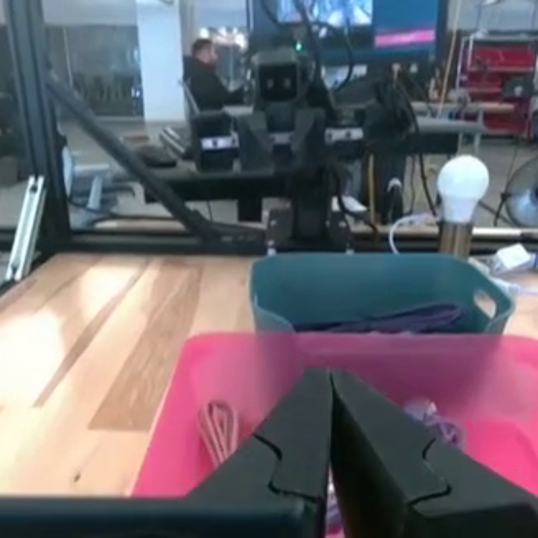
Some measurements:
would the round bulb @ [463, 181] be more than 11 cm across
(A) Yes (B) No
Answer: B
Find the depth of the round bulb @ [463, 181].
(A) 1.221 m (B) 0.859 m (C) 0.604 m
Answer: C
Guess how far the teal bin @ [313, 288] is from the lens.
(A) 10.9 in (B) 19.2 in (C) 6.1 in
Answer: B
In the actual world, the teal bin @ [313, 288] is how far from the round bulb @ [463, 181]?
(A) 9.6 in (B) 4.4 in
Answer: A
